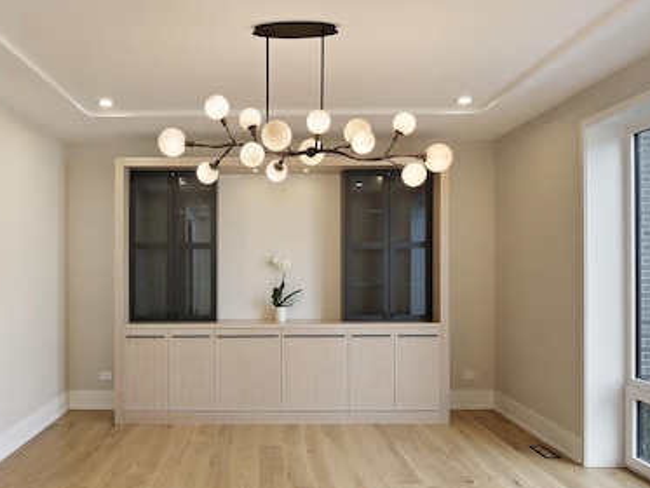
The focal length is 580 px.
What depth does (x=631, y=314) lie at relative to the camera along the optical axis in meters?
4.22

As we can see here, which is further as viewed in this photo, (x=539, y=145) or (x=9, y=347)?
(x=539, y=145)

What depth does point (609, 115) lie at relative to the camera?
4.01 meters

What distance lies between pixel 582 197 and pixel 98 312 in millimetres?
4264

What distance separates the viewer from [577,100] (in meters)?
4.42

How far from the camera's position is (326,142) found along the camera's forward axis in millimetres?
5564

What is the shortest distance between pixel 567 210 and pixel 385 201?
157 centimetres

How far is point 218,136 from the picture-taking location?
17.5 feet

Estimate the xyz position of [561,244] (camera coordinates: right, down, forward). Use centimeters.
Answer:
(175, 2, 460)

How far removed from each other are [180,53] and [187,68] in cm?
28

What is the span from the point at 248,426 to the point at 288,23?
11.1 feet

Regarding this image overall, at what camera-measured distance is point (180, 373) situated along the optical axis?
503 cm

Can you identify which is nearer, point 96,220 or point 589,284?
point 589,284

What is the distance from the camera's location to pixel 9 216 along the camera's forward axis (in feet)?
13.5

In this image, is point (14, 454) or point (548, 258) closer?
point (14, 454)

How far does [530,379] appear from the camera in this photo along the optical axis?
16.7 ft

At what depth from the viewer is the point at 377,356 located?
5.26 m

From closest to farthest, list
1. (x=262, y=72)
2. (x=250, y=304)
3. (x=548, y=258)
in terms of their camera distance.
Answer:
(x=262, y=72) → (x=548, y=258) → (x=250, y=304)

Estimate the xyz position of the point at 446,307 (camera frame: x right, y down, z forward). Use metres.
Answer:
(1.07, 0.58, 5.34)

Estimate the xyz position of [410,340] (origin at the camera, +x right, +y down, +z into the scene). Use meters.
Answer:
(0.75, 0.88, 5.30)

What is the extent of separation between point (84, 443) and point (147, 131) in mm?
2754

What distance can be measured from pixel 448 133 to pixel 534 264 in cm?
144

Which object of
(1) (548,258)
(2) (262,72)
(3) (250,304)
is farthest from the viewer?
(3) (250,304)
